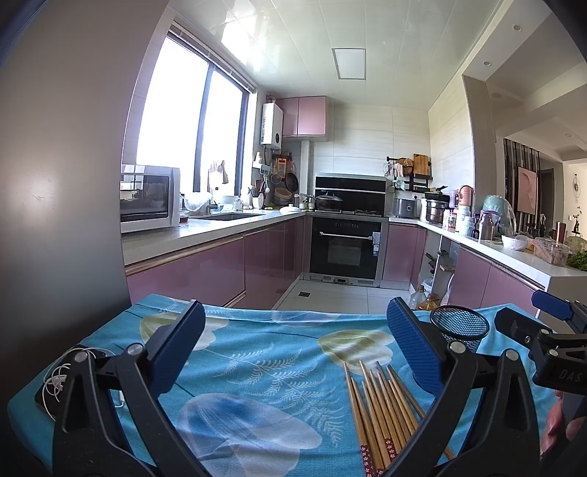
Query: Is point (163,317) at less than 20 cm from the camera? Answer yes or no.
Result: no
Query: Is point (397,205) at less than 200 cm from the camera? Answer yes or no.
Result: no
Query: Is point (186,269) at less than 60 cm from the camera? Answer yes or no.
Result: no
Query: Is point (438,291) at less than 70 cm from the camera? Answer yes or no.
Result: no
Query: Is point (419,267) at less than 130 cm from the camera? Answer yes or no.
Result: no
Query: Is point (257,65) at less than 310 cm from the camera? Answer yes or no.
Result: yes
